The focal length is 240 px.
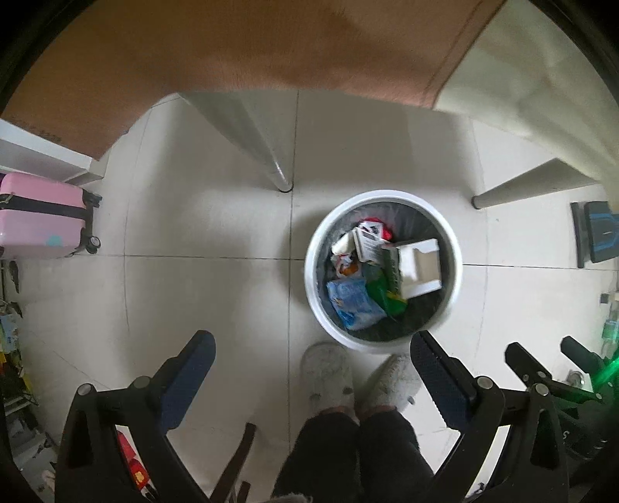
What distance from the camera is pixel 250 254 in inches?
23.05

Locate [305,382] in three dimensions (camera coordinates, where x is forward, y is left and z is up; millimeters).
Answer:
(544, 9, -296)

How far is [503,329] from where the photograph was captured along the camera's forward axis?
54.0cm

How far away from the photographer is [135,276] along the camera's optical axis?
1.967 ft

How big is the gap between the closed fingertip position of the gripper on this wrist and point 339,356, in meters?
0.456

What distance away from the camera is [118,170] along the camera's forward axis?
2.029ft

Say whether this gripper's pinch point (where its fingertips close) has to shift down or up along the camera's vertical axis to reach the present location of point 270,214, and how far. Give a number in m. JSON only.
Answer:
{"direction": "up", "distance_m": 0.158}

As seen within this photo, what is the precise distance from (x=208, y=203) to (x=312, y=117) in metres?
0.376

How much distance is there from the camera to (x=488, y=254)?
1.812 ft

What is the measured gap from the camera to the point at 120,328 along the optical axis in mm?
594

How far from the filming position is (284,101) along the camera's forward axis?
0.584 metres

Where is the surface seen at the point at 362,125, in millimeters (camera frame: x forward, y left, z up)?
(577, -149, 386)

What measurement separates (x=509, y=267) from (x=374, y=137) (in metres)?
0.571

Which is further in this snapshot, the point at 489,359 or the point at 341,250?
the point at 489,359

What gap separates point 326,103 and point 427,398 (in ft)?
2.953

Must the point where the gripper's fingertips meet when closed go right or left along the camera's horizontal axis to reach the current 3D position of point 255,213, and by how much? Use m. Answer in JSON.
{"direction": "left", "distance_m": 0.138}

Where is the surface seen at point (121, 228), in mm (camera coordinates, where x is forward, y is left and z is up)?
(611, 627, 119)

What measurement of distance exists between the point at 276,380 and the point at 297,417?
0.128 metres

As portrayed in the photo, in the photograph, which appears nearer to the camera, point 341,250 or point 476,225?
point 341,250

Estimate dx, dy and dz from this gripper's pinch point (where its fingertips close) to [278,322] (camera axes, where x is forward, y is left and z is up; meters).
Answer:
(0.446, 0.075, -0.111)

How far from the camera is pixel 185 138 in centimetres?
61.0

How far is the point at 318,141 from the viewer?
0.582 metres

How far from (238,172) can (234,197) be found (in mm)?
72

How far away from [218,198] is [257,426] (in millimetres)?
657
